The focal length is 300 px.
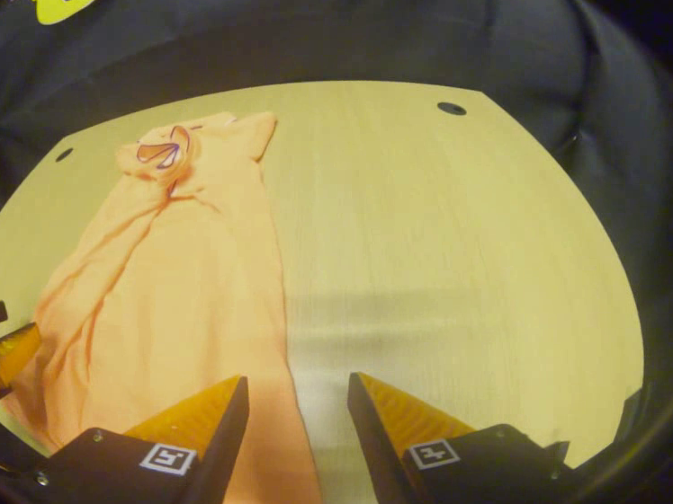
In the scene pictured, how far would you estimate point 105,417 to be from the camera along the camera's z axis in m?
0.137

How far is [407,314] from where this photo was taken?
210 mm

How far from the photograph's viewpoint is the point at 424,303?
0.215 meters

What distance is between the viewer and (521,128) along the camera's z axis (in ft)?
1.335

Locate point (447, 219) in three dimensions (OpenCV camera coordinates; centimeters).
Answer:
(11.0, -3.6, 26.8)

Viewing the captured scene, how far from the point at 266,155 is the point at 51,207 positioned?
38.7cm

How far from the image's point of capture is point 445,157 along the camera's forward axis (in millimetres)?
335

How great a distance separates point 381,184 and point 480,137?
0.227 meters

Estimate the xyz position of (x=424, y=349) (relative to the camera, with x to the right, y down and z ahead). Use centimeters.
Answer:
(6.6, 7.9, 19.2)

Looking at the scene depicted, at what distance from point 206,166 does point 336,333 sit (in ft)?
0.862

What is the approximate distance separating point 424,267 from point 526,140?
374 mm

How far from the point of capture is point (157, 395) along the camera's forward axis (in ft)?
0.521

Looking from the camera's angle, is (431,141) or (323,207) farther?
(431,141)

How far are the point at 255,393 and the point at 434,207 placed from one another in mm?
248

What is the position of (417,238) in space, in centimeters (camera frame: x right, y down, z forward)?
(7.4, -1.4, 25.4)

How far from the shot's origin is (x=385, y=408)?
10.7 centimetres

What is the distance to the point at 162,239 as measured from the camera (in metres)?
0.249

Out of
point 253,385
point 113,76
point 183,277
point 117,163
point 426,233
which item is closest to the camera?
point 253,385

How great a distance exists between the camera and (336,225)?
0.265 meters

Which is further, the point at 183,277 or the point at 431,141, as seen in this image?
the point at 431,141

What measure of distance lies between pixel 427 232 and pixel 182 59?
2.045ft

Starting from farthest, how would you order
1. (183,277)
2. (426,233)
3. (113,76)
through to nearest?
(113,76), (426,233), (183,277)

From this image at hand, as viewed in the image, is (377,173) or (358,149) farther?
(358,149)
